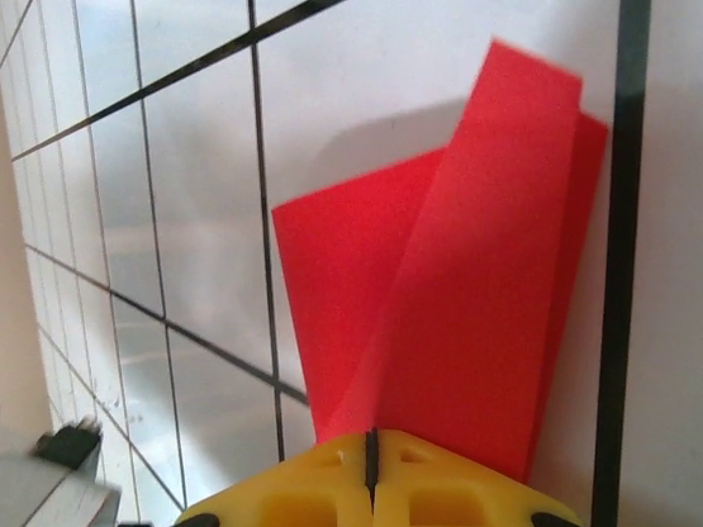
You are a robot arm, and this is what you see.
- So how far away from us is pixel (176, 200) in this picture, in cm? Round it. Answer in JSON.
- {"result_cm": 20}
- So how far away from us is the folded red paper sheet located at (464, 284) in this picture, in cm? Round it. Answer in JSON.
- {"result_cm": 7}
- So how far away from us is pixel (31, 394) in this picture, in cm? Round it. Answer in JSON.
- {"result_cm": 68}
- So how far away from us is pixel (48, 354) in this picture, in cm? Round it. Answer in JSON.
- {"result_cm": 60}
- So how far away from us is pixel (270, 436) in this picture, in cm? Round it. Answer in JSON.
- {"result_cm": 16}
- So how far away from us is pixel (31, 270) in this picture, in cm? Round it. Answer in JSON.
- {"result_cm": 61}
